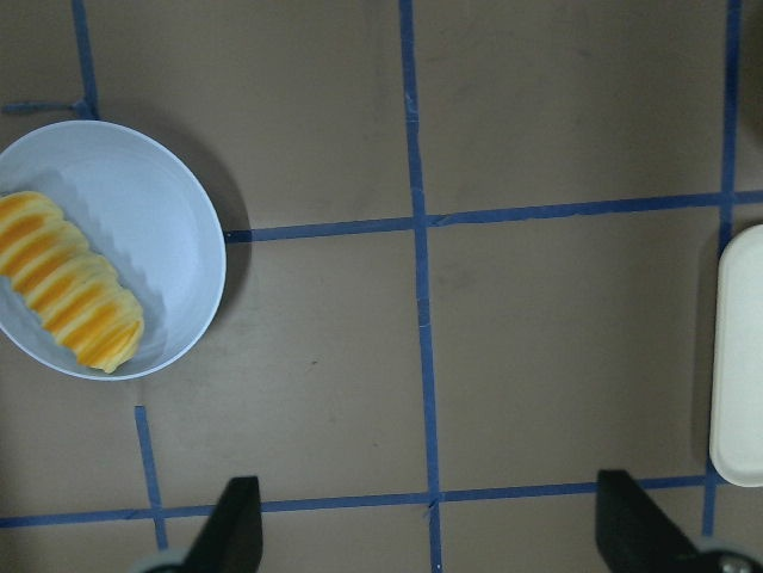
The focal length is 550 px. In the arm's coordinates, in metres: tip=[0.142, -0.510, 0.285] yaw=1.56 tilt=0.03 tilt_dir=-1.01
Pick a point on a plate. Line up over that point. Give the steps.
Plate: at (737, 376)
Going straight down, the gripper lands at: (410, 310)
Offset right in the image ≈ 0.270 m
Offset up in the image ≈ -0.063 m
Image right, in the arm's axes = (cos(yaw), sin(yaw)) = (cos(1.56), sin(1.56)) = (0.011, 1.000)
Image up, in the arm's axes = (-sin(yaw), cos(yaw)) = (-1.000, 0.011)
Move = offset right * image right + offset up * image up = 0.270 * (0.011, 1.000) + (-0.063) * (-1.000, 0.011) = (0.066, 0.269) m
New position = tip + move = (0.142, -0.510) + (0.066, 0.269) = (0.208, -0.241) m
Length of the move = sqrt(0.066^2 + 0.269^2) = 0.277 m
Lined up before the move (within 0.02 m)? 0.277 >= 0.02, so no
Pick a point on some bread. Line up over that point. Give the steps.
Bread: at (67, 283)
Going straight down, the gripper lands at: (410, 310)
Offset right in the image ≈ -0.255 m
Offset up in the image ≈ 0.033 m
Image right, in the arm's axes = (cos(yaw), sin(yaw)) = (cos(1.56), sin(1.56)) = (0.011, 1.000)
Image up, in the arm's axes = (-sin(yaw), cos(yaw)) = (-1.000, 0.011)
Move = offset right * image right + offset up * image up = -0.255 * (0.011, 1.000) + 0.033 * (-1.000, 0.011) = (-0.036, -0.255) m
New position = tip + move = (0.142, -0.510) + (-0.036, -0.255) = (0.106, -0.765) m
Length of the move = sqrt((-0.036)^2 + (-0.255)^2) = 0.258 m
Lined up before the move (within 0.02 m)? 0.258 >= 0.02, so no
